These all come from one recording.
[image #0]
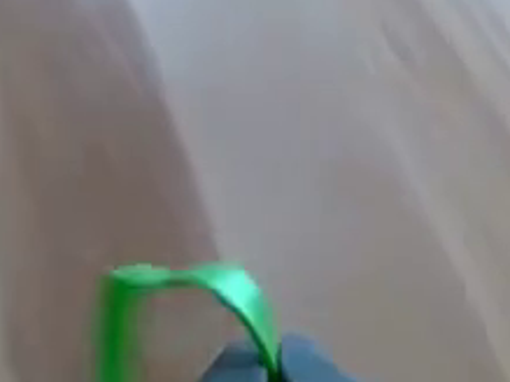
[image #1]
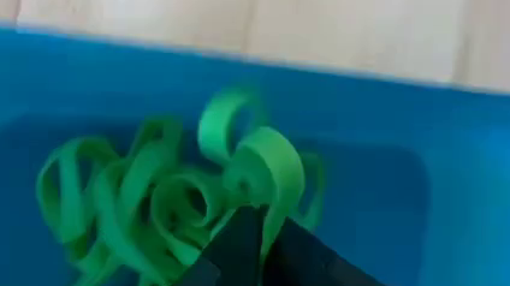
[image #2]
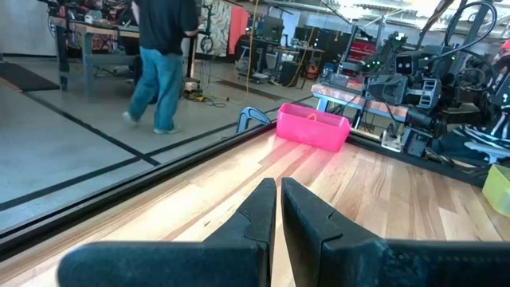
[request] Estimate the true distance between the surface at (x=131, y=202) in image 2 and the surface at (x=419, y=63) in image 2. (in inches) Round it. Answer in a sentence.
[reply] Measured in 3D, the distance from the surface at (x=131, y=202) in image 2 to the surface at (x=419, y=63) in image 2 is 24 inches.
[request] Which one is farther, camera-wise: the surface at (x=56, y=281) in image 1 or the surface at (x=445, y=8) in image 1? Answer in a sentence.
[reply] Between the surface at (x=56, y=281) in image 1 and the surface at (x=445, y=8) in image 1, the object deeper in the scene is the surface at (x=445, y=8) in image 1.
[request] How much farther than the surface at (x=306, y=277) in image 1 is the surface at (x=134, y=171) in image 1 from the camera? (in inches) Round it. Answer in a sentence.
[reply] The surface at (x=134, y=171) in image 1 sits deeper in the scene than the surface at (x=306, y=277) in image 1, by 2 inches.
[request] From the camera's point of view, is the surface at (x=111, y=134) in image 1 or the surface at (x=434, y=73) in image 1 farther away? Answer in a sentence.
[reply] Of the surface at (x=434, y=73) in image 1 and the surface at (x=111, y=134) in image 1, the more distant from the viewpoint is the surface at (x=434, y=73) in image 1.
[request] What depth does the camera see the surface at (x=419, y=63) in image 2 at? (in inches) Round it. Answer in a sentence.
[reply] The depth at the surface at (x=419, y=63) in image 2 is 21 inches.
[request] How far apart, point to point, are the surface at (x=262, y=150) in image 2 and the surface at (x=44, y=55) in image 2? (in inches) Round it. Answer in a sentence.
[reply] The distance from the surface at (x=262, y=150) in image 2 to the surface at (x=44, y=55) in image 2 is 181 inches.
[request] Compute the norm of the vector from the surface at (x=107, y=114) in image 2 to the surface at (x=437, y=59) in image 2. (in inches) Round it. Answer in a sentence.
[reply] The distance of the surface at (x=107, y=114) in image 2 from the surface at (x=437, y=59) in image 2 is about 117 inches.
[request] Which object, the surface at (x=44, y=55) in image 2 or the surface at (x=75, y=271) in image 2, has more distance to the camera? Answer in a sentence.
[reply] Looking at the surface at (x=44, y=55) in image 2 and the surface at (x=75, y=271) in image 2, the one further back is the surface at (x=44, y=55) in image 2.
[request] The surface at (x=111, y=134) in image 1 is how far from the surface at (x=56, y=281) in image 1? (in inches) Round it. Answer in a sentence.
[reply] The distance separating the surface at (x=56, y=281) in image 1 and the surface at (x=111, y=134) in image 1 is roughly 2 inches.
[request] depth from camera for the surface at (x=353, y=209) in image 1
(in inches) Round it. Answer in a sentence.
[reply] Relative to the camera, the surface at (x=353, y=209) in image 1 sits at a depth of 6 inches.
